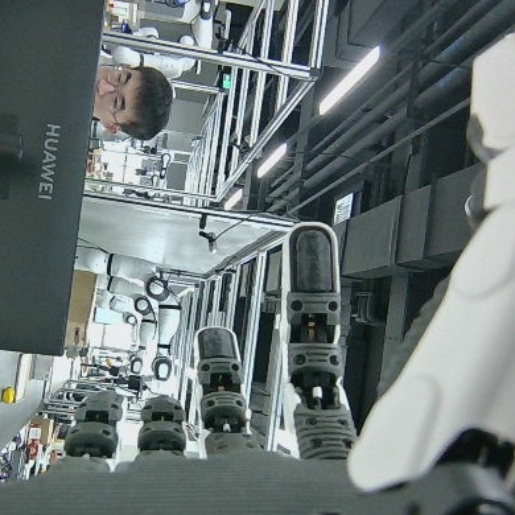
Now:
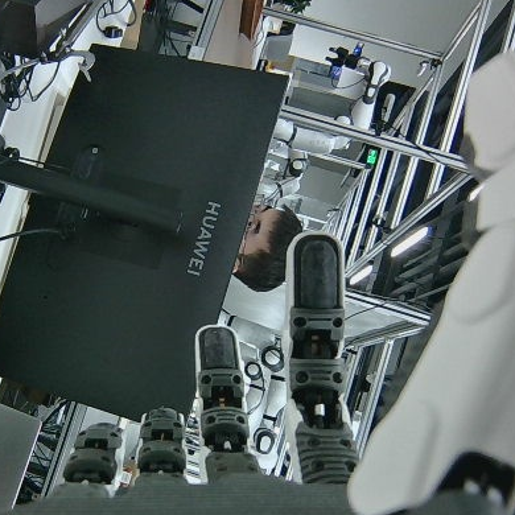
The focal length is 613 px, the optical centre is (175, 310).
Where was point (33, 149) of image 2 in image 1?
out of view
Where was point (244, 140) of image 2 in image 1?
[73, 58]
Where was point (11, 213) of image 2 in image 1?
out of view
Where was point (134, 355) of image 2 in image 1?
[0, 288]
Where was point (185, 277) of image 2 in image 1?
[37, 203]
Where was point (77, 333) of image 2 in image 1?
out of view
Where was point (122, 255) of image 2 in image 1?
out of view
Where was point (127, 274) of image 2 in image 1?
out of view
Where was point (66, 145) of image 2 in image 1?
out of view
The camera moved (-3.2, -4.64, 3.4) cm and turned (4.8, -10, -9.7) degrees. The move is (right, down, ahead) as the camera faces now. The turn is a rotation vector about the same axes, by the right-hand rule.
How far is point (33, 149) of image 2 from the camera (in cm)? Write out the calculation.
In image 1: out of view, so can't triangulate
Depth: about 102.6 cm
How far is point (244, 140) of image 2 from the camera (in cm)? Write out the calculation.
In image 1: (73, 58)
Lens distortion: small
With the camera's turn undone = (73, 58) rotated by (-4.8, 10, 9.7) degrees = (220, 114)
Shift in y = 114 - 140 = -26 px
Pixels from centre = 114 - 310 = -196 px
Depth = (focal length * move down - pixels from centre * move ahead) / shift = (613 * (-4.64) - (-196) * 3.4) / (-26) = (-2844.32 - (-666.4)) / (-26) = -2177.92 / (-26) = 83.8 cm
